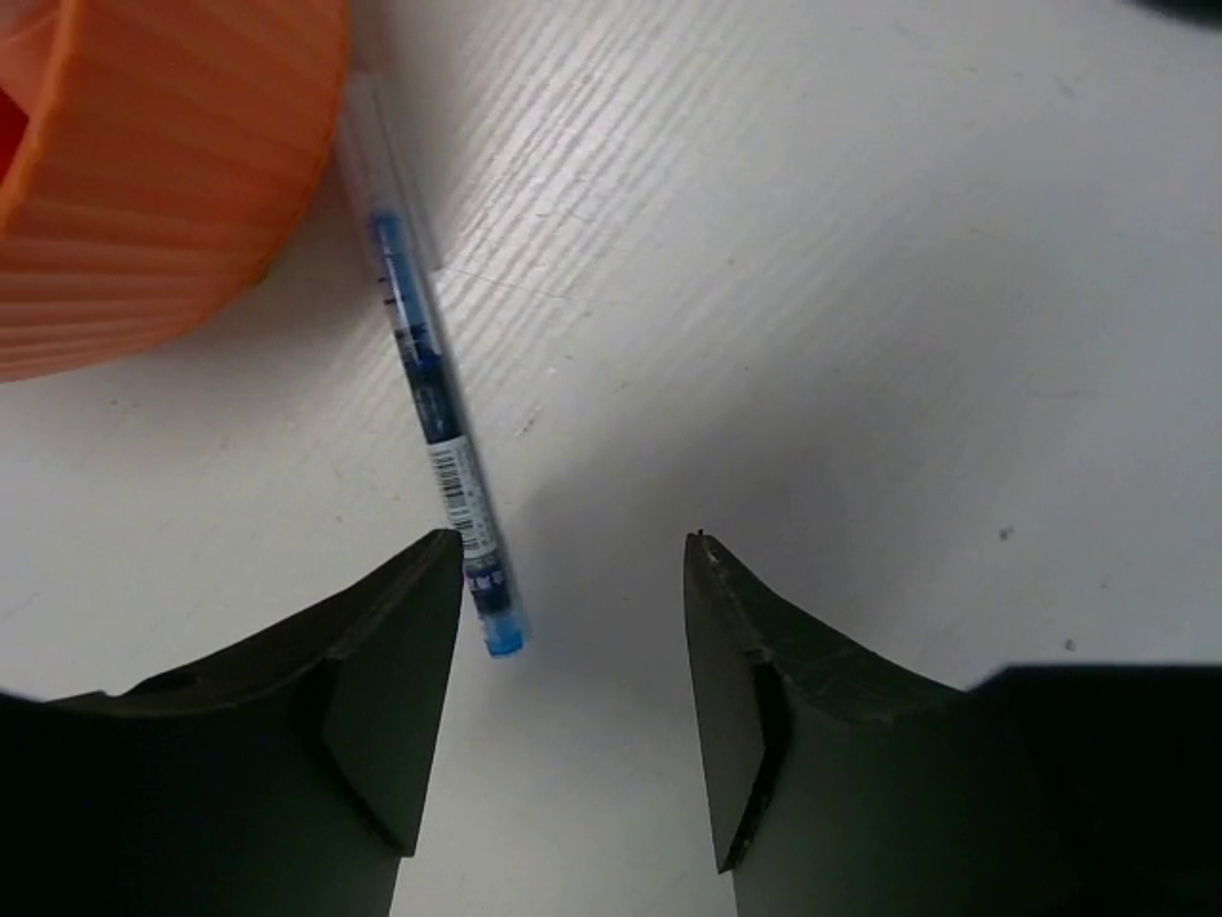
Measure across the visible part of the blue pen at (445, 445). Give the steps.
True size ≈ 14.1 cm
Endpoints: (349, 85), (501, 655)
Size in pixels = sqrt((501 - 349)^2 + (655 - 85)^2) = 590 px
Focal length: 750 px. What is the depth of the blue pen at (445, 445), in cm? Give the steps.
Distance from the camera = focal length * true size / size in pixels = 750 * 14.1 / 590 = 17.9 cm
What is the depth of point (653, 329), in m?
0.178
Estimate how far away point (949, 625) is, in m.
0.190
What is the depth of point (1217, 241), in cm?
16.6
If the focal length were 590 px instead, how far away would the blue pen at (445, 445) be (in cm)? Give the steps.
Distance from the camera = focal length * true size / size in pixels = 590 * 14.1 / 590 = 14.1 cm
